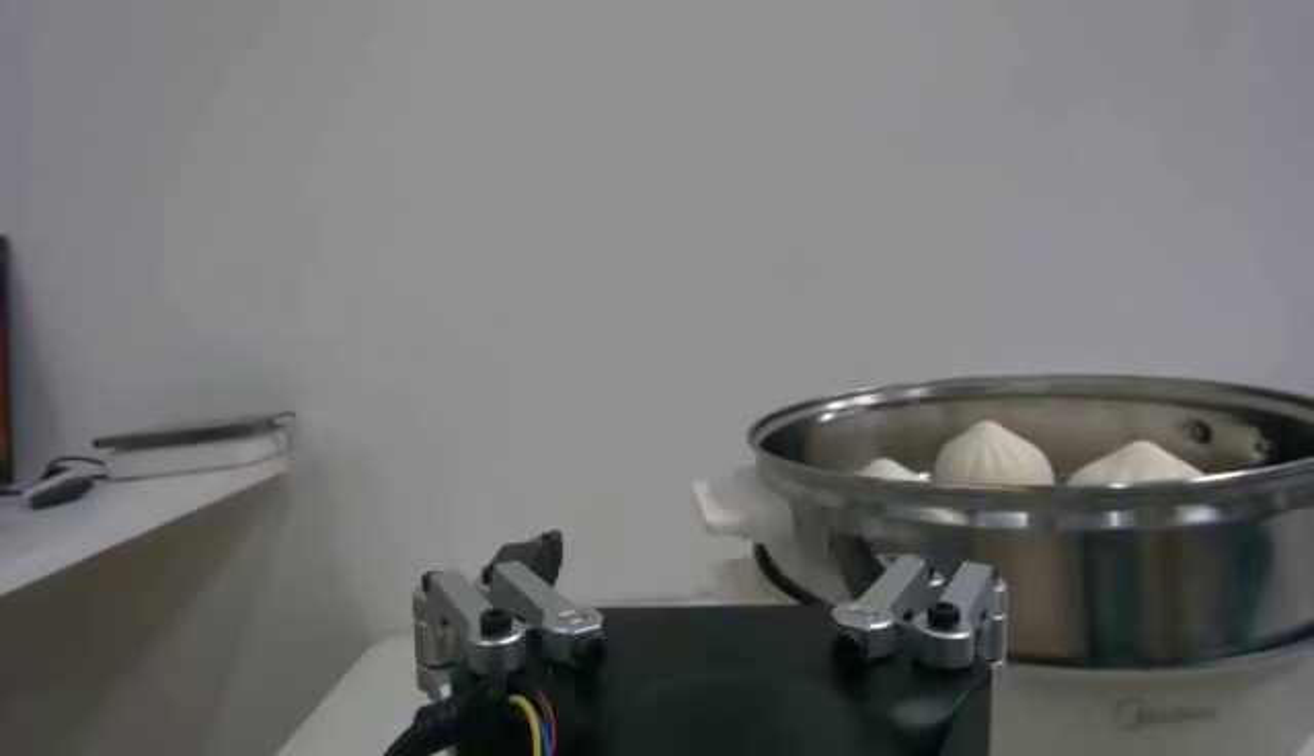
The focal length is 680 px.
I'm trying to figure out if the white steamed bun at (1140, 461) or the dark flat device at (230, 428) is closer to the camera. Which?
white steamed bun
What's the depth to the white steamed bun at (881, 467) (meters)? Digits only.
0.377
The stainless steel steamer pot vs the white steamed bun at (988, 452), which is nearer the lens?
stainless steel steamer pot
